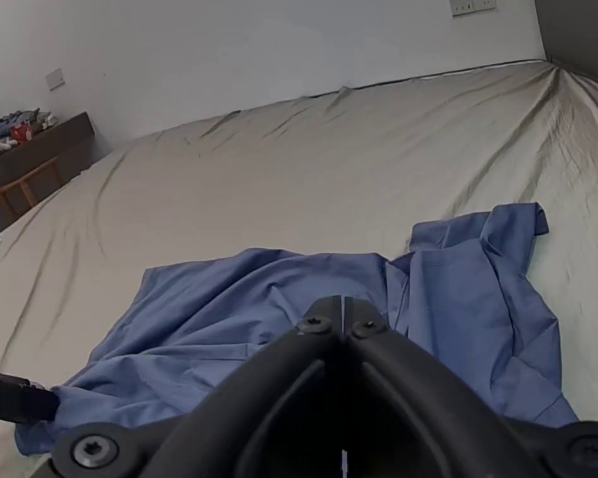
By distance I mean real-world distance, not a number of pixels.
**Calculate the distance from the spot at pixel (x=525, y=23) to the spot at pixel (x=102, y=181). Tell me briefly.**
That's roughly 1678 millimeters.

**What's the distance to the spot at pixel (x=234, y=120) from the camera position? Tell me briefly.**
Looks like 1377 millimeters.

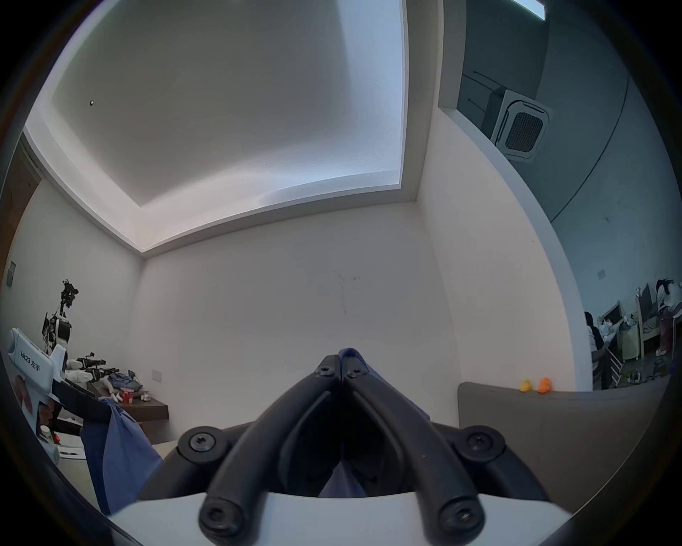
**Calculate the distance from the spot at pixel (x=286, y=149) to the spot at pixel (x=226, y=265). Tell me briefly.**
That's roughly 1058 millimeters.

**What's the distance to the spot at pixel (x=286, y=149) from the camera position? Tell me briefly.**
Looks like 1172 millimeters.

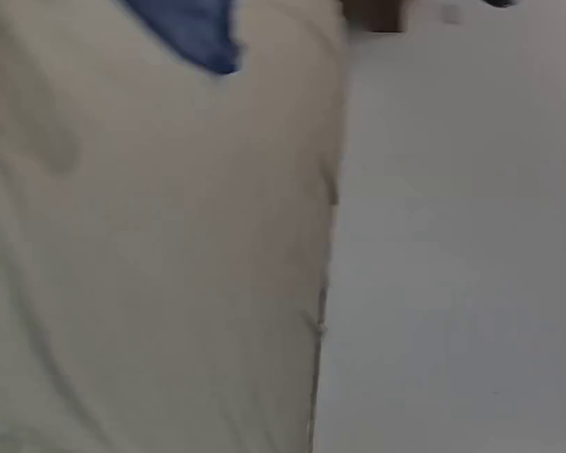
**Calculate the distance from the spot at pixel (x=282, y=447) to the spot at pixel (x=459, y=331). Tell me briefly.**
That's roughly 663 millimeters.

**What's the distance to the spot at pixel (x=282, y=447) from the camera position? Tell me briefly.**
Looks like 840 millimeters.

